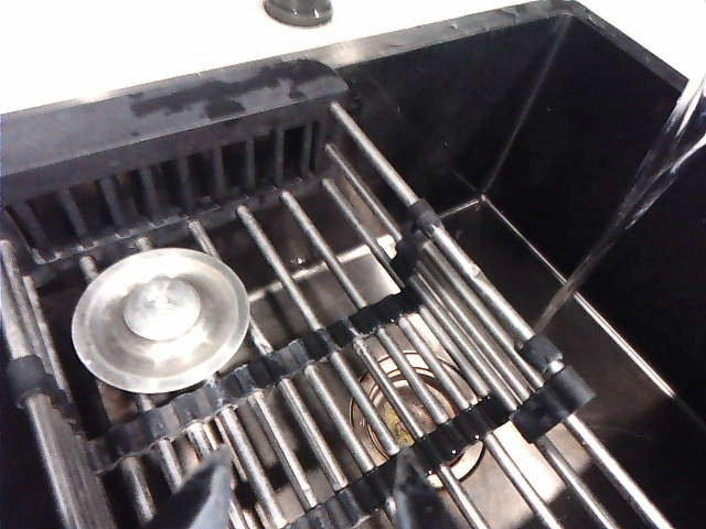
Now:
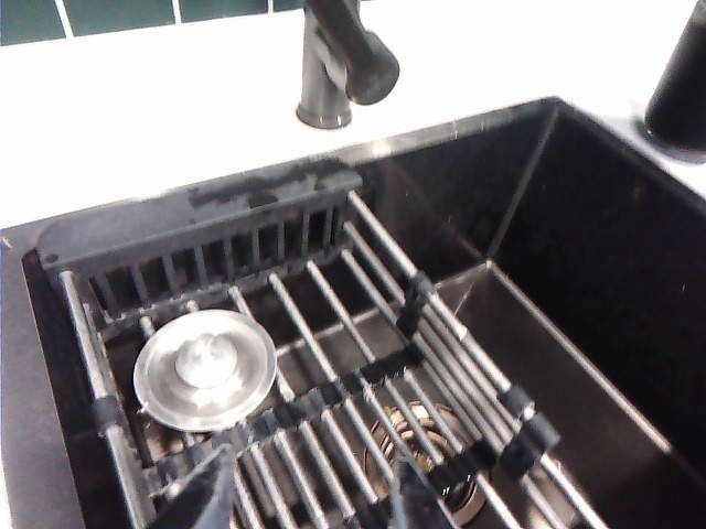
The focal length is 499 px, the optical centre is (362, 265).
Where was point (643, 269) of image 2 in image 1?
[659, 200]
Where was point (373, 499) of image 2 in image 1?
[367, 466]
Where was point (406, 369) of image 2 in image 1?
[402, 316]
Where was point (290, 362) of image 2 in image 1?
[265, 308]
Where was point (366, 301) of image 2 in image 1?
[353, 237]
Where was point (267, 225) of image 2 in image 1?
[232, 142]
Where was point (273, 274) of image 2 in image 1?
[241, 207]
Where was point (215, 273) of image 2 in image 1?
[171, 204]
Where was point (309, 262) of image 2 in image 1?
[285, 192]
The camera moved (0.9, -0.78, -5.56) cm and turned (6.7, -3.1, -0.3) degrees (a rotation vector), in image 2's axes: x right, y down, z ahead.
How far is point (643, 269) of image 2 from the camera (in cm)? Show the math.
In image 1: (659, 200)
Lens distortion: small
Without the rotation = (659, 200) rotated by (-6.7, 3.1, 0.3) degrees = (694, 259)
Disparity in x = 694 - 643 = 51 px
Pixels from centre = 694 - 362 = 332 px
Depth = (focal length * move right - pixels from centre * move ahead) / disparity = (499 * 0.9 - 332 * (-5.56)) / 51 = (449.1 - (-1845.92)) / 51 = 2295.02 / 51 = 45.0 cm
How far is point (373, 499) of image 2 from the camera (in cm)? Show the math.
In image 1: (367, 466)
Lens distortion: small
Without the rotation = (367, 466) rotated by (-6.7, 3.1, 0.3) degrees = (394, 538)
Disparity in y = 538 - 499 = 39 px
Pixels from centre = 538 - 265 = 273 px
Depth = (focal length * move down - pixels from centre * move ahead) / disparity = (499 * (-0.78) - 273 * (-5.56)) / 39 = (-389.22 - (-1517.88)) / 39 = 1128.66 / 39 = 28.9 cm
